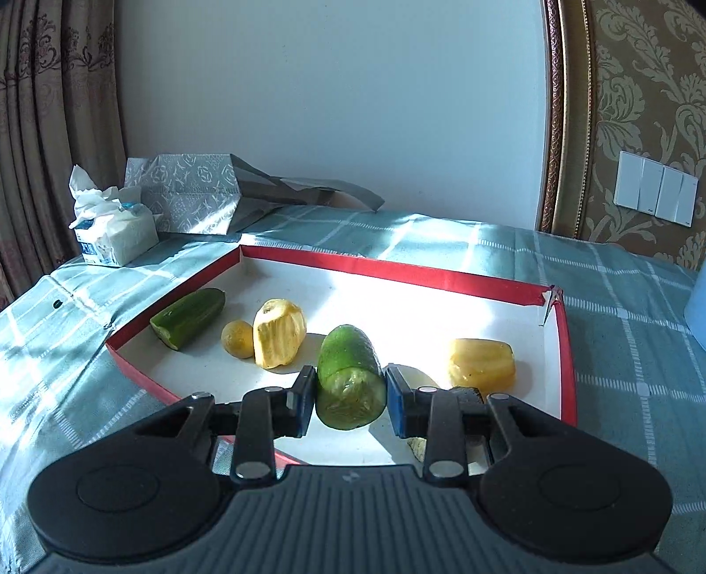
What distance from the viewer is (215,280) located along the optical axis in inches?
12.43

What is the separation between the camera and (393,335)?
0.25 metres

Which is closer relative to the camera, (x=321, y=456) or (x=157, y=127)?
(x=321, y=456)

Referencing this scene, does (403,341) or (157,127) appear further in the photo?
(157,127)

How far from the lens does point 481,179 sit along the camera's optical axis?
1.798 feet

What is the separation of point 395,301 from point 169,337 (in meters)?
0.19

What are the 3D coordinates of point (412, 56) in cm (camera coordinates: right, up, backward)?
(11.4, 43.2, -48.0)

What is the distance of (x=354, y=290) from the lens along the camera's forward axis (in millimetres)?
293

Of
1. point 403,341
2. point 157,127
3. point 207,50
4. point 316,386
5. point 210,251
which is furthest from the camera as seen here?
point 157,127

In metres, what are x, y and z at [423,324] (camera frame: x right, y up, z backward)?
(0.057, -0.023, -0.251)

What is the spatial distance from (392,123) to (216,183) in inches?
13.61

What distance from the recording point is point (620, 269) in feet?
1.04

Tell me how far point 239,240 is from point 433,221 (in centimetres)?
27.1

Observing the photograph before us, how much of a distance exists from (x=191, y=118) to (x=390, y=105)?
57.3cm

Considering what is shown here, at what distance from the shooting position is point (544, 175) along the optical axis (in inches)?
16.52

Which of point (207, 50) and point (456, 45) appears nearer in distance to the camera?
point (456, 45)

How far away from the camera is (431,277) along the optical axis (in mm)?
275

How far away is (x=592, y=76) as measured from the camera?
0.30 meters

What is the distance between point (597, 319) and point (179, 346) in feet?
1.22

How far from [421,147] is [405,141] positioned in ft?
0.10

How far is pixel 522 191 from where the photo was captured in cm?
52.3

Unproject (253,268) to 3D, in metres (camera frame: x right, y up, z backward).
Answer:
(-0.103, 0.027, -0.340)

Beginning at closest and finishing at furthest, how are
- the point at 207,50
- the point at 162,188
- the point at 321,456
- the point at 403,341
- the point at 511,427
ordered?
1. the point at 511,427
2. the point at 321,456
3. the point at 403,341
4. the point at 162,188
5. the point at 207,50
